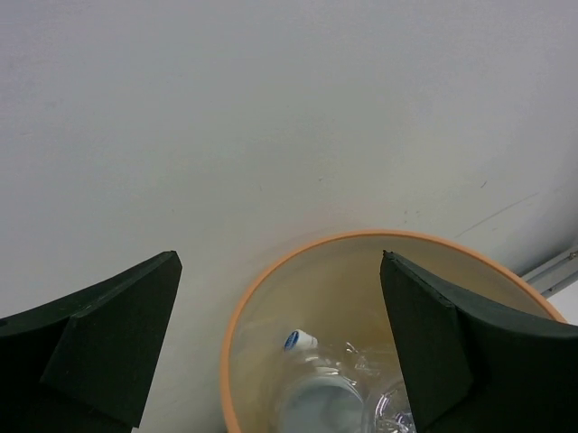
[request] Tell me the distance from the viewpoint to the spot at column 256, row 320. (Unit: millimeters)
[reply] It's 291 mm away.
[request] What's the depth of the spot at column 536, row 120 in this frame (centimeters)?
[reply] Approximately 43.3 cm.
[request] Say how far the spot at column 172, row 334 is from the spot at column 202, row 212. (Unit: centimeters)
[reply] 12.7 cm or so.
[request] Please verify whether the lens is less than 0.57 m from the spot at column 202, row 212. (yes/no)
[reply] Yes
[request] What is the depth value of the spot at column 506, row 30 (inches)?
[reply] Somewhere near 13.4 in.
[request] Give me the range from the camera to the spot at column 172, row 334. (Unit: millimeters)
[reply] Maybe 326 mm.
